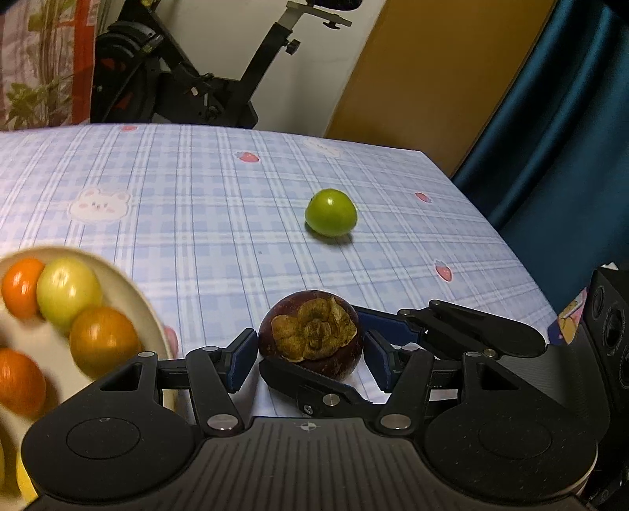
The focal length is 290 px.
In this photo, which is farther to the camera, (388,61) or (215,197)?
(388,61)

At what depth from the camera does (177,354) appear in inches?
6.62

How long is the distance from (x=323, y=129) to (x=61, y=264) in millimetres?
1235

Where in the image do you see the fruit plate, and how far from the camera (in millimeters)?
[148,315], 154 millimeters

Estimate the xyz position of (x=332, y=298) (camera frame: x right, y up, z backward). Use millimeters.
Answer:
(12, -17, -147)

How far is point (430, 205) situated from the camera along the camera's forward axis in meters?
0.419

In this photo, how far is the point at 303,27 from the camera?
0.861 metres

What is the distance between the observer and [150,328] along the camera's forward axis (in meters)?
0.153

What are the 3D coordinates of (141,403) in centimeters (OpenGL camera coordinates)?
(-4.3, -3.6, -6.1)

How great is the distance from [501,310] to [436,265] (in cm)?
11.1

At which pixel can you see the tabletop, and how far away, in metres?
(220, 220), 0.257 metres

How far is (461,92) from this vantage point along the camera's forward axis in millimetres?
479

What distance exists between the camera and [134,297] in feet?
0.516

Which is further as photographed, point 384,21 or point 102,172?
point 384,21

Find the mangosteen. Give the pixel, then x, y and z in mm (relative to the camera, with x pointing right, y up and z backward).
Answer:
(311, 334), at (1, -32, -134)

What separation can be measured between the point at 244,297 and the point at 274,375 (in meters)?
0.095

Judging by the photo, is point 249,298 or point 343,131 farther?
point 343,131

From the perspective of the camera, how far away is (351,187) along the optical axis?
0.370 m

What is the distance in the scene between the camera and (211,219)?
253 mm

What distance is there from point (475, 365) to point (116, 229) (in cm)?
26.0
